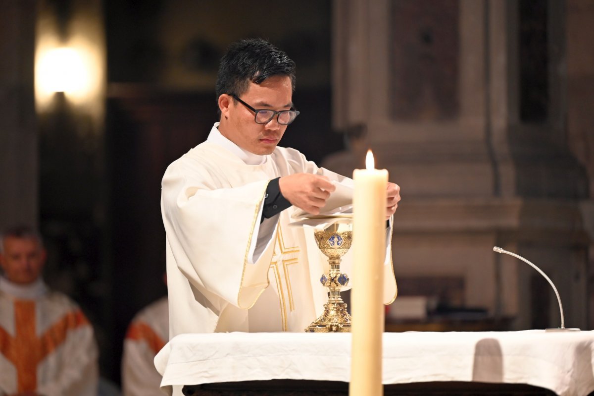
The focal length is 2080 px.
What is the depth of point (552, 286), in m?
5.271
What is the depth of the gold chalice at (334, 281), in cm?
577.7
